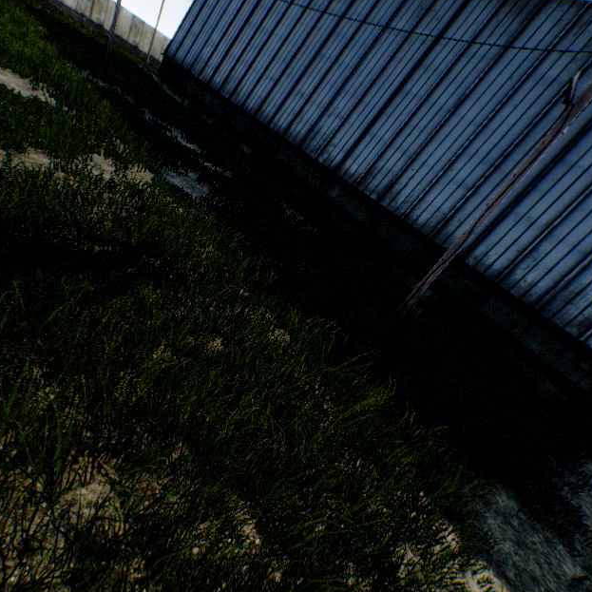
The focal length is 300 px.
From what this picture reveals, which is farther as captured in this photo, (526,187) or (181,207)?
(526,187)

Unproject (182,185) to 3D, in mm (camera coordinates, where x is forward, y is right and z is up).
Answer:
(8626, -3209, 3124)

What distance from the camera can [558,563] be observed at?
4.20 m

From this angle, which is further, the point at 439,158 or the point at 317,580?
the point at 439,158

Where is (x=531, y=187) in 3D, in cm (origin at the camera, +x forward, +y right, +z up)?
(1081, 840, 387)

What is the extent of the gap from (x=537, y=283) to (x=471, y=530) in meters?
9.42

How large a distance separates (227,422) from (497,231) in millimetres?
12125

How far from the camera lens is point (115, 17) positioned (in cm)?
1817

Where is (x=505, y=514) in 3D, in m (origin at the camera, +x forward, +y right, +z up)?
(4.46, 3.07, -3.21)

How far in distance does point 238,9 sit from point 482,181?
20.4 metres

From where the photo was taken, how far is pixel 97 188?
5.64m

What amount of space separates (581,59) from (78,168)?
16.1 meters

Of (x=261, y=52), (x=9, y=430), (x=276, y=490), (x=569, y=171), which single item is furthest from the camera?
(x=261, y=52)

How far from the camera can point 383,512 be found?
111 inches

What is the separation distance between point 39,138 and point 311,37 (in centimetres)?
1693

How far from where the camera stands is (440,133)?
1267 centimetres

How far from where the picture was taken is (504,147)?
37.5ft

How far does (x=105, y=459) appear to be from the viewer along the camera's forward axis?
240 cm

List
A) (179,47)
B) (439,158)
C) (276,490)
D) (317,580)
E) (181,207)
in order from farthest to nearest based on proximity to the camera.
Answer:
(179,47) > (439,158) > (181,207) > (276,490) > (317,580)

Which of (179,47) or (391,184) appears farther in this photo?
(179,47)

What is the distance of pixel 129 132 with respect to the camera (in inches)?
346

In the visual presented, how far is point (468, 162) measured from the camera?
12.0 meters

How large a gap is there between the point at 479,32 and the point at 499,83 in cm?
264
